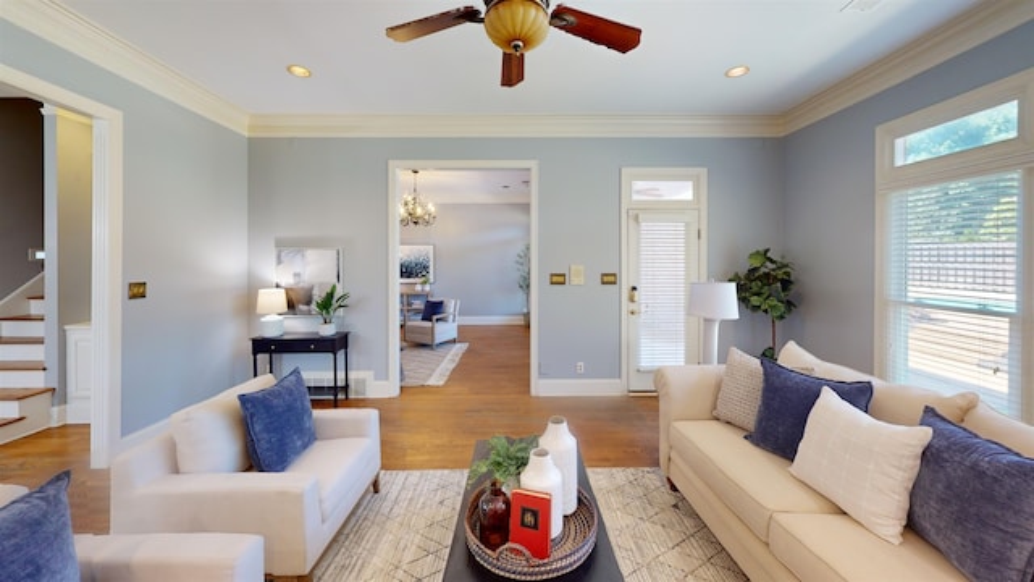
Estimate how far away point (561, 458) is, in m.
1.485
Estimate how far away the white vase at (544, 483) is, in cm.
134.2
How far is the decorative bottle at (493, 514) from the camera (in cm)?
137.3
